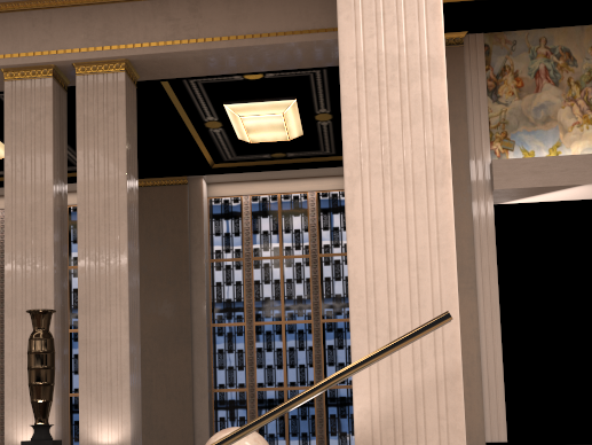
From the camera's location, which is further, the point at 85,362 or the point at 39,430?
the point at 85,362

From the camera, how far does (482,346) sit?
12.9 m

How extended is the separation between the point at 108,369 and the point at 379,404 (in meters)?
7.32

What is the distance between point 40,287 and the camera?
13.4 metres

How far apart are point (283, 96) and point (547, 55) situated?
4397 mm

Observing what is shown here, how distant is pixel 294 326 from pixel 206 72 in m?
7.33

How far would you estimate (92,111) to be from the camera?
45.4 feet

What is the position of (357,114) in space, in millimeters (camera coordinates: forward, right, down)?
(6881, 406, -716)

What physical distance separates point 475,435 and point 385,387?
658cm

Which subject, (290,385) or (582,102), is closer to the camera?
(582,102)

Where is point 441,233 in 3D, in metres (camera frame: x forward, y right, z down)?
(6.69, 0.94, 0.08)

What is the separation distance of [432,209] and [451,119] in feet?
22.8

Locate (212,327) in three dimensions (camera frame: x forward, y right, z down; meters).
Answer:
(20.55, -1.71, 2.15)

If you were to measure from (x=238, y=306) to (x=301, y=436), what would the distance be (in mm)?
2915

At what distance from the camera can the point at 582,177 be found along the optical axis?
517 inches

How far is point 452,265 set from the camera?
664 cm

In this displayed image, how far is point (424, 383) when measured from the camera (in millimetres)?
6504

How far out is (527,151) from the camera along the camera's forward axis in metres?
13.4

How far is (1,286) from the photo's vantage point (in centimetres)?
2099

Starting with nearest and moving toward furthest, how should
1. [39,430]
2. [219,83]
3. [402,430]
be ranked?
[402,430], [39,430], [219,83]

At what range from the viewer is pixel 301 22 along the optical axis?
1369 cm

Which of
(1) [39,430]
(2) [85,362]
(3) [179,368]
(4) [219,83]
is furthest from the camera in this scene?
(3) [179,368]

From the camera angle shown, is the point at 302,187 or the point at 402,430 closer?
the point at 402,430
